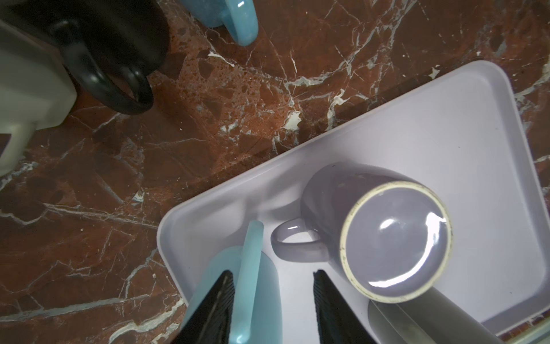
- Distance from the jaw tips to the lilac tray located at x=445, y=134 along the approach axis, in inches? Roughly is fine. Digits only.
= 5
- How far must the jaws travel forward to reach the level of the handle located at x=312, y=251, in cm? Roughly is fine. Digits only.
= 4
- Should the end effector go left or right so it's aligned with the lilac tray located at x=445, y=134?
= right
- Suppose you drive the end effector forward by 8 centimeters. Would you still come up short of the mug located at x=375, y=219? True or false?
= false
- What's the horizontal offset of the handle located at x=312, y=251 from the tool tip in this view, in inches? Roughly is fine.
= right 1
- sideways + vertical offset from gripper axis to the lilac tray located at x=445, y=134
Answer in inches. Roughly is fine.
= right 7 and up 1
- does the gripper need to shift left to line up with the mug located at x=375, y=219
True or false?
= false
